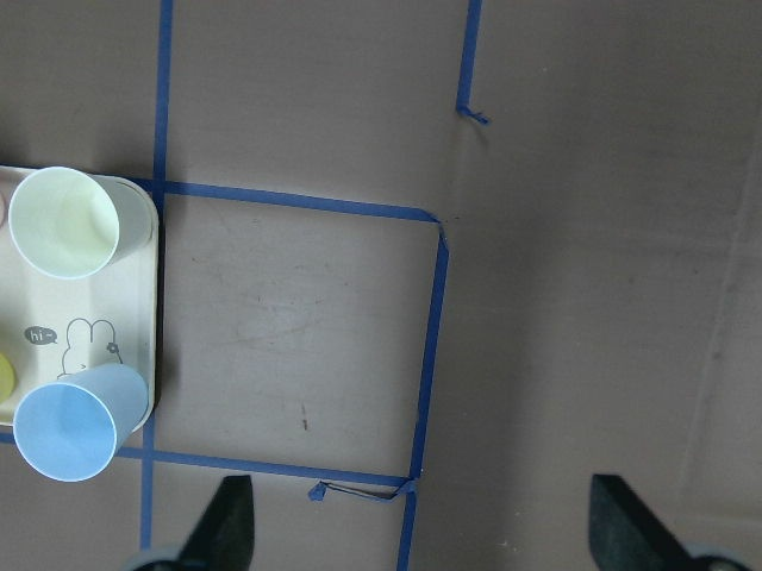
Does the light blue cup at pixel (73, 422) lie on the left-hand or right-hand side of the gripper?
left

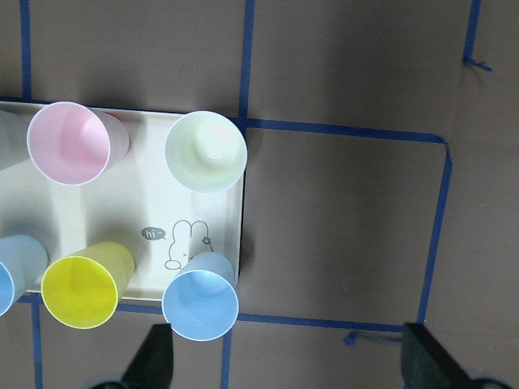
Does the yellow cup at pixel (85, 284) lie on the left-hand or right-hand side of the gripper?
left

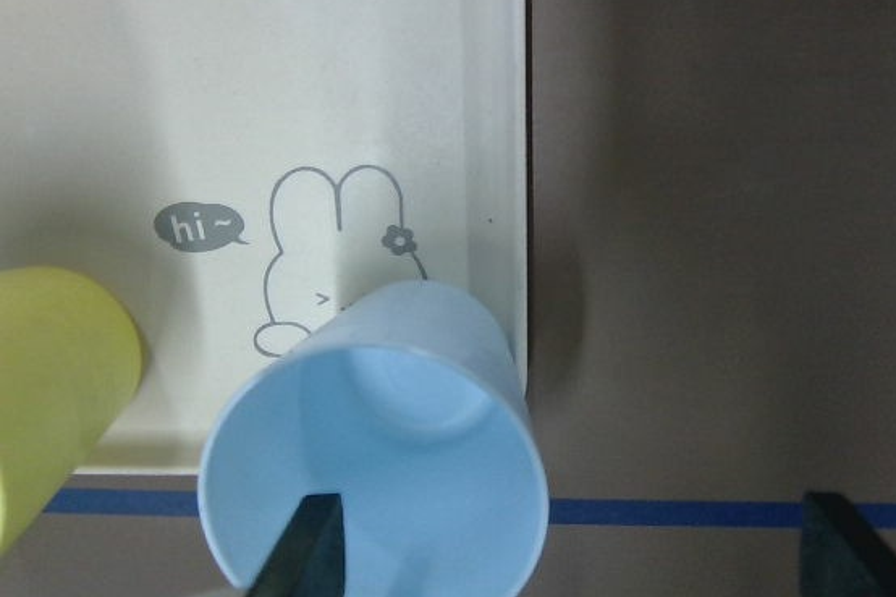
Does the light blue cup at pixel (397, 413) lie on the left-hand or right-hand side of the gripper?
left

